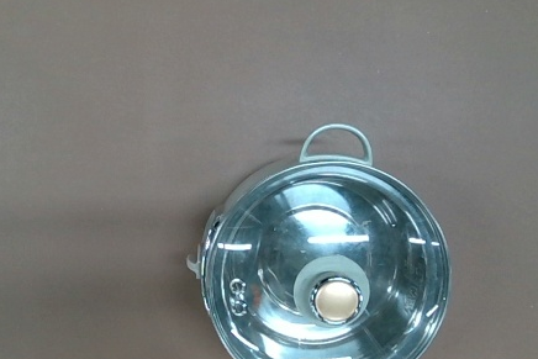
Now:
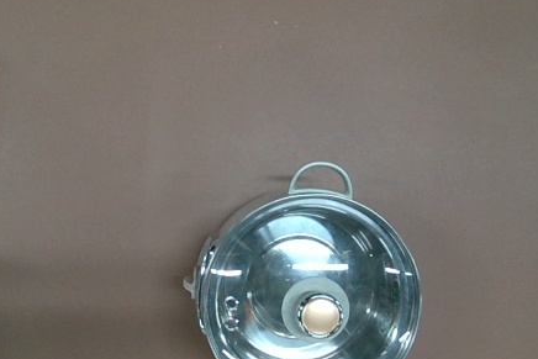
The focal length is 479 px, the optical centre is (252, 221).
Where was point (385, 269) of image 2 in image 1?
[410, 240]
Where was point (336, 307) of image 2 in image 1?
[354, 290]
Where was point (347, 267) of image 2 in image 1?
[367, 238]
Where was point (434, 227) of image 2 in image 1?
[465, 192]
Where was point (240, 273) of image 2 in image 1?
[249, 247]
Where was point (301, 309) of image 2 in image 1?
[315, 292]
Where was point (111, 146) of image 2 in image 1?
[104, 114]
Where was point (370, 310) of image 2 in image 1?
[392, 288]
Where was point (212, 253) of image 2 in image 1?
[216, 230]
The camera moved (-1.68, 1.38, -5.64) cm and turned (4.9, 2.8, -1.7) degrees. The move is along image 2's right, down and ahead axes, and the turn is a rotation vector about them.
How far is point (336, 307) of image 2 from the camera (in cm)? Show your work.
In image 1: (354, 290)
Lens distortion: small
Without the rotation = (354, 290) rotated by (-4.9, -2.8, 1.7) degrees = (329, 334)
Parallax in y = 334 - 307 = 27 px
Pixels from centre = 334 - 221 = 113 px
Depth = (focal length * move down - pixels from centre * move ahead) / parallax = (479 * 1.38 - 113 * (-5.64)) / 27 = (661.02 - (-637.32)) / 27 = 1298.34 / 27 = 48.1 cm
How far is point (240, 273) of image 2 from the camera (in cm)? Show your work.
In image 1: (249, 247)
Lens distortion: small
Without the rotation = (249, 247) rotated by (-4.9, -2.8, 1.7) degrees = (224, 288)
Parallax in x = 224 - 240 = -16 px
Pixels from centre = 224 - 252 = -28 px
Depth = (focal length * move right - pixels from centre * move ahead) / parallax = (479 * (-1.68) - (-28) * (-5.64)) / (-16) = (-804.72 - 157.92) / (-16) = -962.64 / (-16) = 60.2 cm
